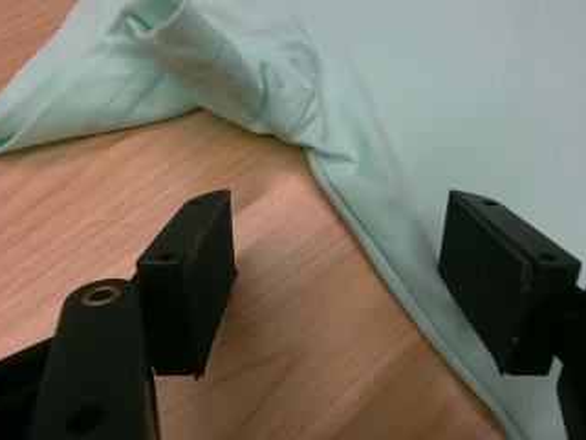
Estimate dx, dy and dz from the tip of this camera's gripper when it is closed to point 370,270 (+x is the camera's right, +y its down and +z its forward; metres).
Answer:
(0.007, 0.006, -0.006)

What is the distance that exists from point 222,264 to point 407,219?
5.1 cm

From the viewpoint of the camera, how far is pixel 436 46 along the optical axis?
14.6 centimetres

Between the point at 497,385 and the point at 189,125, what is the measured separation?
4.53 inches

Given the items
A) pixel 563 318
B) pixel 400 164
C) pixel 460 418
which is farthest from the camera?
pixel 400 164

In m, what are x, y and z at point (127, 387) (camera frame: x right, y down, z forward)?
(-0.021, 0.021, 0.050)

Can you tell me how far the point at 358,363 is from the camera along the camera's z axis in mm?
96

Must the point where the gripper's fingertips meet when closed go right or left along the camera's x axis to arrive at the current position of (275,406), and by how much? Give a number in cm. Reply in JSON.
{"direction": "left", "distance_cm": 1.8}

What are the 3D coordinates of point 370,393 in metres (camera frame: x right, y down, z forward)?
(0.018, 0.041, 0.092)

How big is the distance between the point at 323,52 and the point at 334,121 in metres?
0.040

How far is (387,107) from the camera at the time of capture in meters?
0.129

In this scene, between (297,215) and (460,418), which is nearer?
(460,418)

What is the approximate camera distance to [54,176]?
124mm

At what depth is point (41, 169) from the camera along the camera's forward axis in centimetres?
12.5

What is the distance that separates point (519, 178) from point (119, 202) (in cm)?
11.6

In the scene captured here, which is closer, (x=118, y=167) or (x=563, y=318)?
(x=563, y=318)

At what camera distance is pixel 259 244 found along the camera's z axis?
0.365 feet

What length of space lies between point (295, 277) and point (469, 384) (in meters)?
0.049

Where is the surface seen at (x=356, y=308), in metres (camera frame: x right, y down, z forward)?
(0.016, 0.023, 0.102)

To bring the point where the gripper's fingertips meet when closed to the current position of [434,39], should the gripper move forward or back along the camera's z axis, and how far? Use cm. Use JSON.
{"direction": "forward", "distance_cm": 3.6}

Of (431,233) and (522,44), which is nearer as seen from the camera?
(431,233)

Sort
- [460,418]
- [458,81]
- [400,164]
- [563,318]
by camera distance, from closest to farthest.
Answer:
1. [563,318]
2. [460,418]
3. [400,164]
4. [458,81]

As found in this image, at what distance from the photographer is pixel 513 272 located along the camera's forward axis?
7.0cm

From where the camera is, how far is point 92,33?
0.430 ft

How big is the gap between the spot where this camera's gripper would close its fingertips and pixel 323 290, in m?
0.015

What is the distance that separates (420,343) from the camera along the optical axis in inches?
3.83
